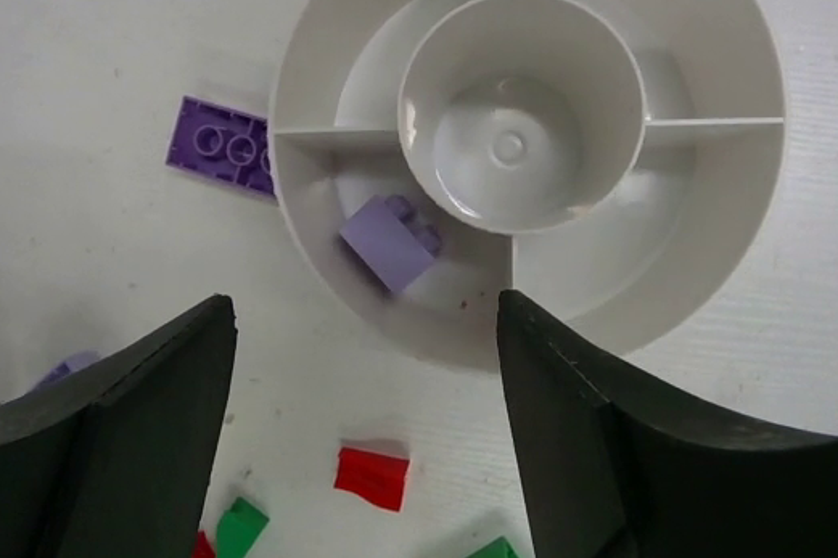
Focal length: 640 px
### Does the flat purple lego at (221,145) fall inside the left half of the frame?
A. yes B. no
A.

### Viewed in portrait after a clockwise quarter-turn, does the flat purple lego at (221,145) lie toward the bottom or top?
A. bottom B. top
B.

